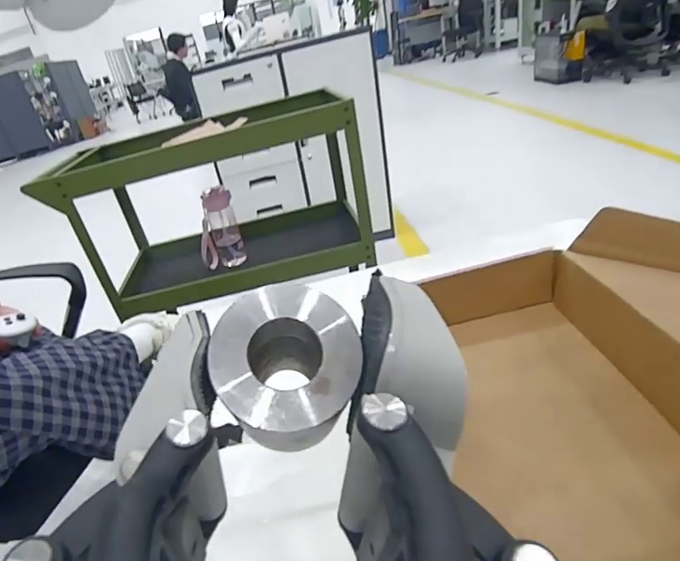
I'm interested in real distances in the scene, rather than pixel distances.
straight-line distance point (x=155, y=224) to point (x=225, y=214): 1.98 m.
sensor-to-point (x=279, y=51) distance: 1.75 m.
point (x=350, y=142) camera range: 0.97 m.
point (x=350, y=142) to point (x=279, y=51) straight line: 1.01 m.
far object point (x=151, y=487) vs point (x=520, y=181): Point (x=520, y=181).
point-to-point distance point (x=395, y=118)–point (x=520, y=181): 2.08 m.
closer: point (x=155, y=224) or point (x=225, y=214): Point (x=225, y=214).
